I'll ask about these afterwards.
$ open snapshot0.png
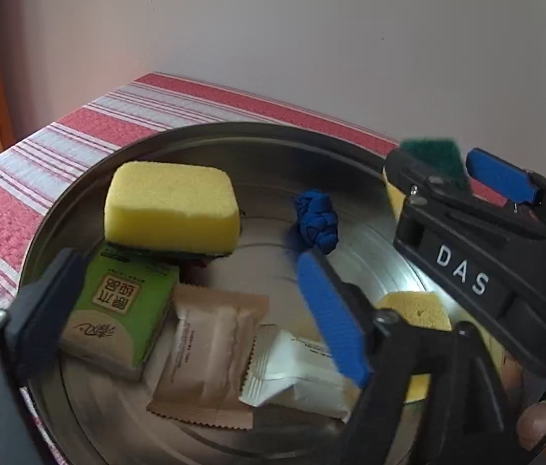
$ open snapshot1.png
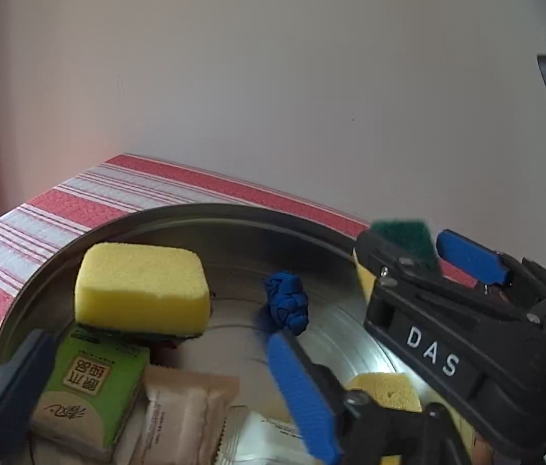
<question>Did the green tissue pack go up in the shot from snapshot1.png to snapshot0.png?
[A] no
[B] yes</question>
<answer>B</answer>
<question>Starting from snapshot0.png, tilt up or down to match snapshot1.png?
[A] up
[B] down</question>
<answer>A</answer>
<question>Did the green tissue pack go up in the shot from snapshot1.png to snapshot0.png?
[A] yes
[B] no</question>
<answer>A</answer>
